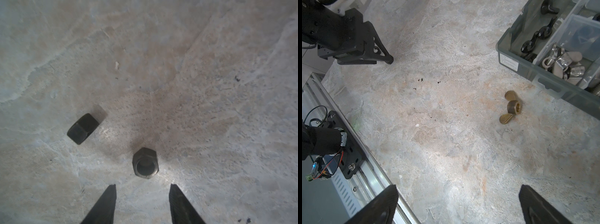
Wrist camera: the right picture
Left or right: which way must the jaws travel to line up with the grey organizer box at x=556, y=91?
right

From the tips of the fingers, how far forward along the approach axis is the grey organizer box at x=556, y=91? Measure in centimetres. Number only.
12.0

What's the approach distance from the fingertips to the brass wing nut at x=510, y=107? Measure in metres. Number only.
0.136

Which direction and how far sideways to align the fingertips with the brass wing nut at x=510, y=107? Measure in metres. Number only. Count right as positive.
+0.092

